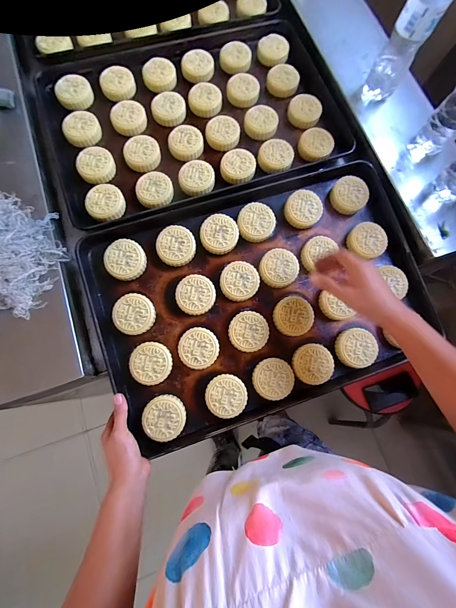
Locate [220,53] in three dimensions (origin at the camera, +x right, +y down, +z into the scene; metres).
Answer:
(-0.016, -0.569, 0.645)

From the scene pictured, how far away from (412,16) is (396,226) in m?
0.332

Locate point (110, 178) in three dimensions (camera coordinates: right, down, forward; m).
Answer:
(-0.237, -0.254, 0.571)

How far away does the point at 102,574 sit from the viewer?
1.078 feet

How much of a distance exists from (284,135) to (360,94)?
0.178 meters

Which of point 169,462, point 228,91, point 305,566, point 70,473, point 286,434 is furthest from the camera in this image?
point 70,473

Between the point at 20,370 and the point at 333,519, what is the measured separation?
52.5 centimetres

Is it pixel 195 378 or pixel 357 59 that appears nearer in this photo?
pixel 195 378

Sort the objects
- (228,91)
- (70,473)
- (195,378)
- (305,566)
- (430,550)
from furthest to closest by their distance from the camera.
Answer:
(70,473) → (228,91) → (195,378) → (305,566) → (430,550)

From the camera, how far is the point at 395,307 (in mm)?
383

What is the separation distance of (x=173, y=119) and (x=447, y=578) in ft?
2.514

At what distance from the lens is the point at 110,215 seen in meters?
0.538

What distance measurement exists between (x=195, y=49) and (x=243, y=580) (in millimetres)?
898

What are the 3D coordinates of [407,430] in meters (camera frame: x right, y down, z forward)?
(0.839, 0.590, 1.323)

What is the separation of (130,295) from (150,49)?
571 millimetres

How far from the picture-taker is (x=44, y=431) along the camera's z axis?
52.65 inches

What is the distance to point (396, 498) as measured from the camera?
0.797 ft

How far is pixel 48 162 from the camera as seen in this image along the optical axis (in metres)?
0.586

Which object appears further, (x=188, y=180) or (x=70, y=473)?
(x=70, y=473)

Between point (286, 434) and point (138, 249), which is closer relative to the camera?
point (138, 249)

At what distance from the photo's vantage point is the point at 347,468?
0.959ft

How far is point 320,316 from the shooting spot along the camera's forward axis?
54.4 cm

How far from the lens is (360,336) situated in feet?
1.702
